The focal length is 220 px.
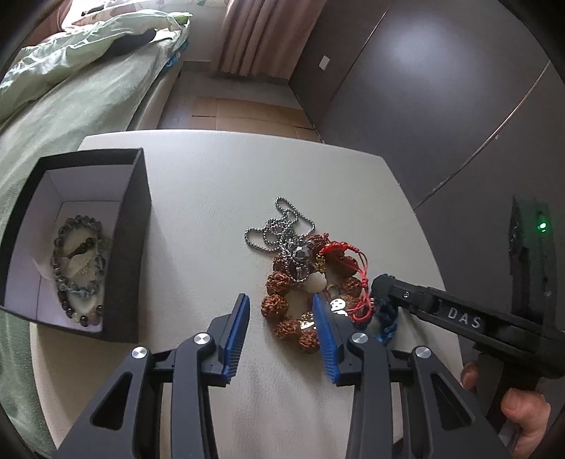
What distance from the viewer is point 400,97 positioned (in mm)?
575

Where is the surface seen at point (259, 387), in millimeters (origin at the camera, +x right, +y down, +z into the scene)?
(-16, 97, 121)

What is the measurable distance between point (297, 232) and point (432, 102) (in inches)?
27.53

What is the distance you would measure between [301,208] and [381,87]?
0.825m

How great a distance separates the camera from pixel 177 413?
41 mm

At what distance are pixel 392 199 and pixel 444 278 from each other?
0.444 metres

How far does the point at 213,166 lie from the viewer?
19.7 cm

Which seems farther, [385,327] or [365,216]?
[365,216]

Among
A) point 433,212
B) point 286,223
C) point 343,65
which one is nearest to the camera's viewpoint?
point 286,223

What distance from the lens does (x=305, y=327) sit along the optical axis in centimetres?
14.7

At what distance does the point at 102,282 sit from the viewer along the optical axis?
11.1 cm

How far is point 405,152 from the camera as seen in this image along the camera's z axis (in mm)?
617

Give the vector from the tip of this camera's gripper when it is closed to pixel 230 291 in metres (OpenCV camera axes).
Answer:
(-0.037, 0.001, 0.018)

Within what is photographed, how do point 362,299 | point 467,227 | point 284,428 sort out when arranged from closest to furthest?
1. point 284,428
2. point 362,299
3. point 467,227

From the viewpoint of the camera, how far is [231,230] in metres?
0.172

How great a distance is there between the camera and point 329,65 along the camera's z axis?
0.902m

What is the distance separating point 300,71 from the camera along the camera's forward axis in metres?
1.183

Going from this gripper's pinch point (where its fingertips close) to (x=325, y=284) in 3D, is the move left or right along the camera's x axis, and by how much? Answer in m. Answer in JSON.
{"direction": "right", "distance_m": 0.034}

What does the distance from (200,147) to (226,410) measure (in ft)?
0.777

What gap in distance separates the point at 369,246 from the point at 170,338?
0.654 feet

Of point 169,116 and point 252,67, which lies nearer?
point 169,116

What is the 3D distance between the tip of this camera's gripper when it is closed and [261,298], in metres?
0.029

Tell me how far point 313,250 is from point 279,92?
1.528 m

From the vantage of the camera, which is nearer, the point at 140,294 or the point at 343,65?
the point at 140,294

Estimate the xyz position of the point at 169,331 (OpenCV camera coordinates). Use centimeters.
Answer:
(-7.5, 5.9, 12.0)

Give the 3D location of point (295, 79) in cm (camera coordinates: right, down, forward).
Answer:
(8.7, -118.6, 126.4)

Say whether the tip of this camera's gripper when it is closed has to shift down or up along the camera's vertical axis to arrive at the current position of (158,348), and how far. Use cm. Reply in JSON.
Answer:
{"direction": "down", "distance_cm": 3.4}
